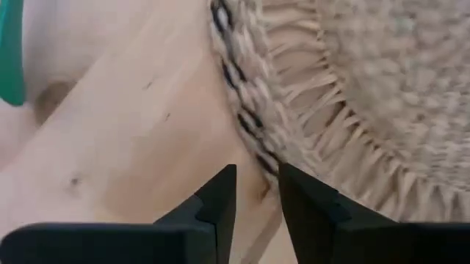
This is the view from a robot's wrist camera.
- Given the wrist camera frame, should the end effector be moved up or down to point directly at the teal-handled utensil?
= up
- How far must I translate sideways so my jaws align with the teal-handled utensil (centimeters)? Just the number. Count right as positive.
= -11
